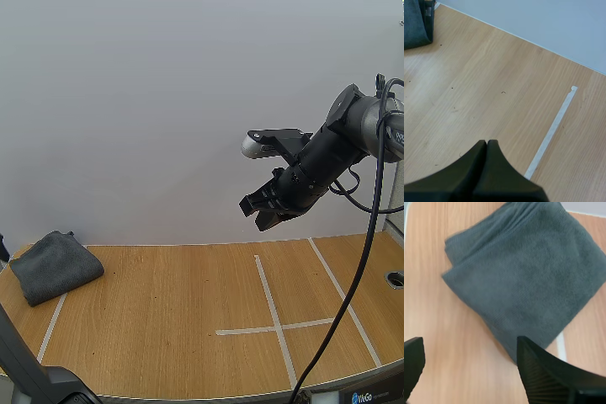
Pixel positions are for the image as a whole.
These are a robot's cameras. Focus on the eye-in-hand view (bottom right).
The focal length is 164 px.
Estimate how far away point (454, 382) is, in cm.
20.0
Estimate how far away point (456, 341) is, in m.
0.210
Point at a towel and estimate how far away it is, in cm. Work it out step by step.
Location: (531, 282)
Endpoints: (483, 219), (571, 320)
Apparent size = √((571 − 483)² + (320 − 219)²) = 134 px
Real size ≈ 20.3 cm
Distance = focal length × real size ÷ apparent size = 164 × 20.3 ÷ 134 = 24.8 cm
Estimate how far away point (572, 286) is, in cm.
24.9
